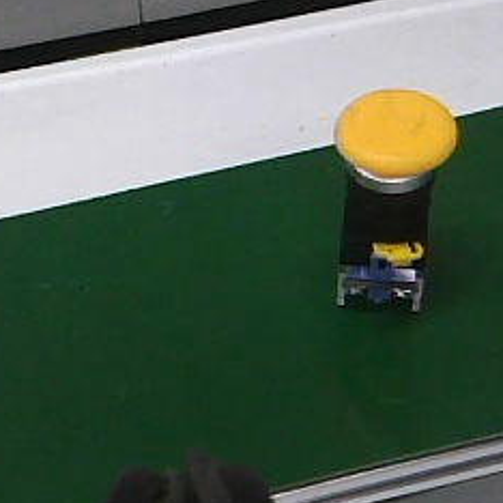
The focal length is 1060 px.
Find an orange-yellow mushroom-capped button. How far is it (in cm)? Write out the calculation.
Location: (394, 134)
Opposite edges: (336, 135), (456, 135)
Apparent span = 456 - 336 = 120 px
Real span ≈ 3.6 cm
Depth = focal length · real span / apparent span = 1060 · 3.6 / 120 = 31.8 cm
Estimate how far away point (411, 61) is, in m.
0.57
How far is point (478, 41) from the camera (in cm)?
57.9
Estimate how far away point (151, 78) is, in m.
0.58
